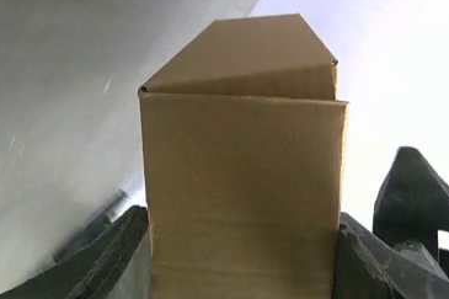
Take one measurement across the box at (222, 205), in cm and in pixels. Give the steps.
Real size ≈ 5.1 cm
Edge pixels: (149, 211), (338, 198)
Apparent size = √((338 − 149)² + (211 − 198)²) = 189 px
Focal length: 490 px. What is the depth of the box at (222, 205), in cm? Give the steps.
Distance = focal length × real size / apparent size = 490 × 5.1 / 189 = 13.2 cm
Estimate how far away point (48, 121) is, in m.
0.208
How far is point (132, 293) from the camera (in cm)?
11.1
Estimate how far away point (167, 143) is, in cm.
12.4
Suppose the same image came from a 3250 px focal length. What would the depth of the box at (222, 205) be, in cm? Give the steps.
Distance = focal length × real size / apparent size = 3250 × 5.1 / 189 = 87.7 cm
